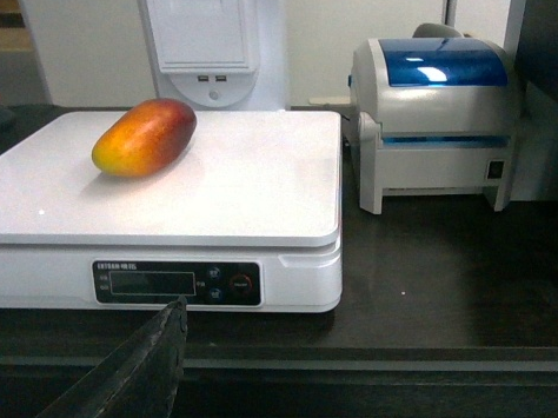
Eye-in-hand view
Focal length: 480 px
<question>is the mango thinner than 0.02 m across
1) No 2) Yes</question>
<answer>1</answer>
